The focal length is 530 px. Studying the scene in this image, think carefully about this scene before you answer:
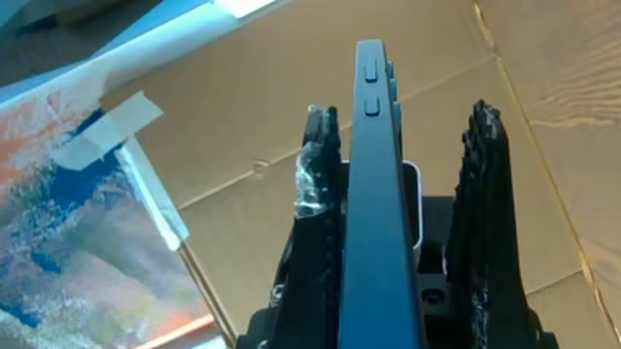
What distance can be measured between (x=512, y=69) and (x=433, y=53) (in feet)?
0.407

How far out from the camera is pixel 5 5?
70.7cm

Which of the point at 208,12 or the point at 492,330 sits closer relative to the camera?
the point at 492,330

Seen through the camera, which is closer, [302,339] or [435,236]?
[302,339]

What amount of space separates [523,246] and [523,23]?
361mm

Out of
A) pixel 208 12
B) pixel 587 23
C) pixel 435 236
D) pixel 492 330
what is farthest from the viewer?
pixel 208 12

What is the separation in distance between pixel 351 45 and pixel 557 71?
33.3cm

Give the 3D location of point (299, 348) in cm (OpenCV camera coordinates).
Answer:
(-0.2, 3.7, 11.3)

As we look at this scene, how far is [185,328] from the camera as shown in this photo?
35.06 inches

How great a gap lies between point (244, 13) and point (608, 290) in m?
0.716

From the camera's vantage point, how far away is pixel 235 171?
869 mm

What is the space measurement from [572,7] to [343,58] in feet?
1.282

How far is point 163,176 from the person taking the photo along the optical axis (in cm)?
88.0

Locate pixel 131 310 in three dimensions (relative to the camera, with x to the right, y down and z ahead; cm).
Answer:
(-29.1, 22.5, 89.5)

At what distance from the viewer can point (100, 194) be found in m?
0.888

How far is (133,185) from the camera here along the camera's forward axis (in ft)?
2.897

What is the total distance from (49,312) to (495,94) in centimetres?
80.5

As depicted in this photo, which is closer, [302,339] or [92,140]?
[302,339]

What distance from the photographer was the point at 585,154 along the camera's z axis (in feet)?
2.116

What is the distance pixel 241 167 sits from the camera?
868 millimetres

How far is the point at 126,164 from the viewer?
0.883 meters

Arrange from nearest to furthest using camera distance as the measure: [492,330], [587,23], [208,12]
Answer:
[492,330] → [587,23] → [208,12]

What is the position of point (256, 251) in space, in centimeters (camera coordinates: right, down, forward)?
(-8.5, 12.6, 87.3)
